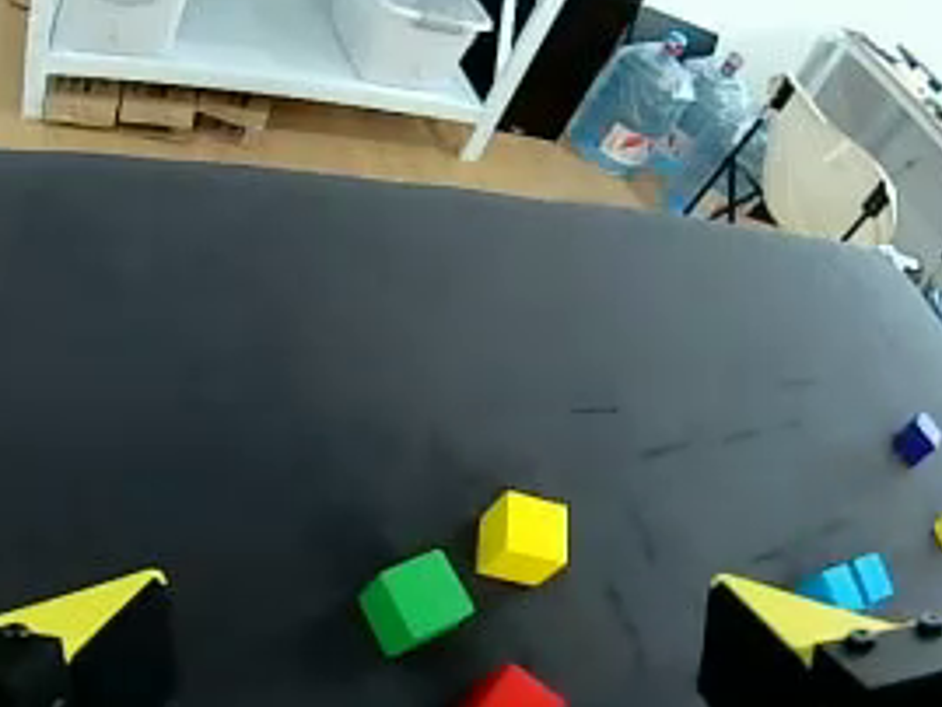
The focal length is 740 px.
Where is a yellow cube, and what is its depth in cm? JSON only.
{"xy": [523, 530], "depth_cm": 30.7}
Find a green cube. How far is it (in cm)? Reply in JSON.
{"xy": [414, 600], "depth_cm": 26.5}
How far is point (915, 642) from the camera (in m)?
0.068
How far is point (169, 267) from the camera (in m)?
0.359
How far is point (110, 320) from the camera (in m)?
0.323
